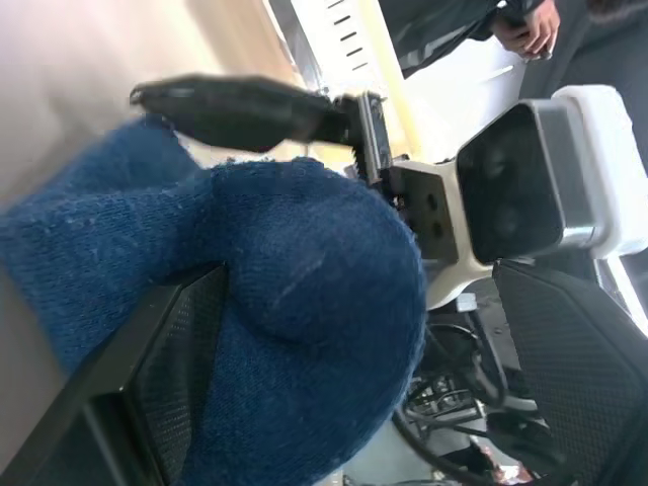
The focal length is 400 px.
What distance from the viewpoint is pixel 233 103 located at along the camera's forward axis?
117mm

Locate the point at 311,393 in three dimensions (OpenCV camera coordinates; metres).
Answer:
(-0.004, 0.034, 0.090)

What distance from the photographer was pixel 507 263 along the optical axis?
0.099 metres

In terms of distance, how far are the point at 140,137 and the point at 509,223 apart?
106 mm

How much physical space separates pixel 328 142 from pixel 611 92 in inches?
3.46

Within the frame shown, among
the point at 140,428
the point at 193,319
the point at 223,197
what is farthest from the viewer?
the point at 223,197

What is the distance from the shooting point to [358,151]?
0.147 m

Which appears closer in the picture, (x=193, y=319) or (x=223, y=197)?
(x=193, y=319)

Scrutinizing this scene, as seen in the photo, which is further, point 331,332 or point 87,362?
point 331,332

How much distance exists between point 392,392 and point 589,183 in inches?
2.75

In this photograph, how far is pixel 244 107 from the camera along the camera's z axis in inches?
4.67

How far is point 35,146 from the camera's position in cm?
9.4

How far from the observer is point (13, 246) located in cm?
7.2

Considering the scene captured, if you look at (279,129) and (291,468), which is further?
(279,129)

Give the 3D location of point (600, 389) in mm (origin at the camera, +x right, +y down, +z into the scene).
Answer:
(43, 23, 62)

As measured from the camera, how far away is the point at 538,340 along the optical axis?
0.078m

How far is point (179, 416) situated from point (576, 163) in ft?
0.344

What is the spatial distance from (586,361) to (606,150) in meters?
0.059

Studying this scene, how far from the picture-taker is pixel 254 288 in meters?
0.098

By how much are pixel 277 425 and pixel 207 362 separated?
0.070 feet

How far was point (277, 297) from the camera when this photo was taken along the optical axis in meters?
0.095

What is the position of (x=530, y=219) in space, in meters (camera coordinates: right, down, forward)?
(0.053, -0.007, 0.103)

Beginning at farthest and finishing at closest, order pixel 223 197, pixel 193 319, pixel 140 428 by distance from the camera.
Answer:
pixel 223 197, pixel 193 319, pixel 140 428
